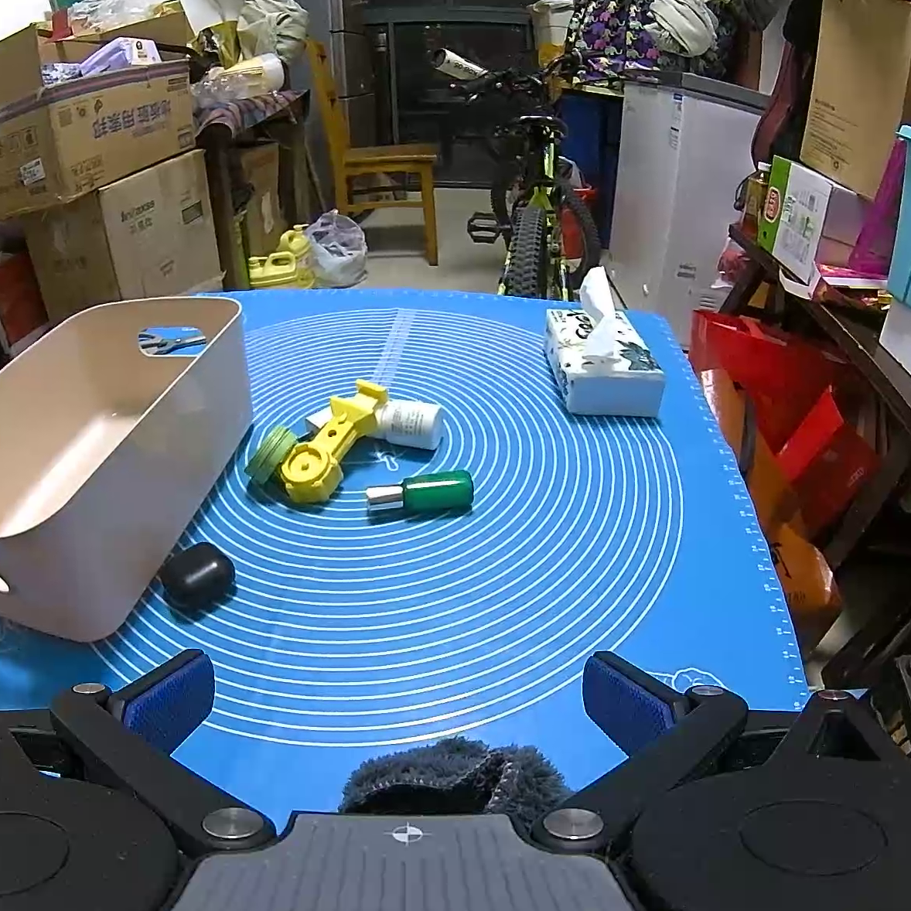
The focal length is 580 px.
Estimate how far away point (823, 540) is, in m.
0.81
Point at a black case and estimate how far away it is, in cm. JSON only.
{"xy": [196, 573], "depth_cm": 35.4}
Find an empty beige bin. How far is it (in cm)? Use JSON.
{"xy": [86, 443], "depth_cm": 49.6}
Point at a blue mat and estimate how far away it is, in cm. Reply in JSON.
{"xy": [488, 584], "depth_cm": 37.3}
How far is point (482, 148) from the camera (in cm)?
272.3
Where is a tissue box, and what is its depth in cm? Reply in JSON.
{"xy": [611, 366], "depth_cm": 47.6}
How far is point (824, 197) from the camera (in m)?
0.70
